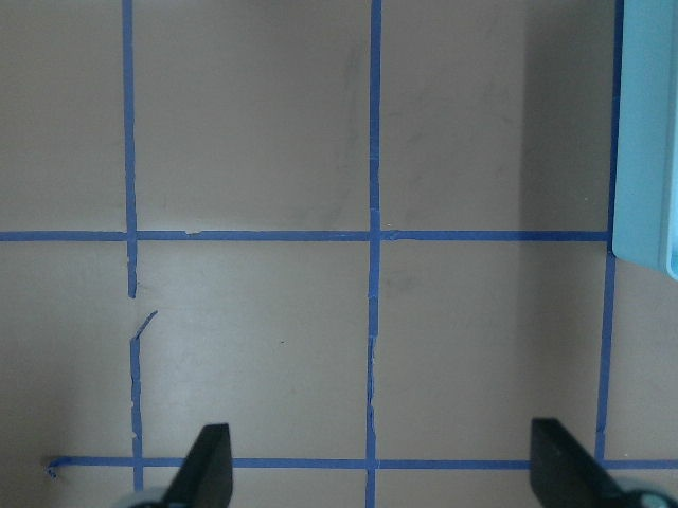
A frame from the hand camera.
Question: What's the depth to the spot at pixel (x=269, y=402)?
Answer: 513 mm.

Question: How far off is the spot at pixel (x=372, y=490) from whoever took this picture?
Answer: 520 mm.

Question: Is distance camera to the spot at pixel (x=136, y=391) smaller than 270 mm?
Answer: No.

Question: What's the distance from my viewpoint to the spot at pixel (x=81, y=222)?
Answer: 498 mm.

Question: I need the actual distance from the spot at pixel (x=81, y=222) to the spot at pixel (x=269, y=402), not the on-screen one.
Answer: 268 mm.

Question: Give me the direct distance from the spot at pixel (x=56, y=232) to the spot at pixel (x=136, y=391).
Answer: 183 mm.

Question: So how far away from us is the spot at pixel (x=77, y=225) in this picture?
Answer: 499 mm.

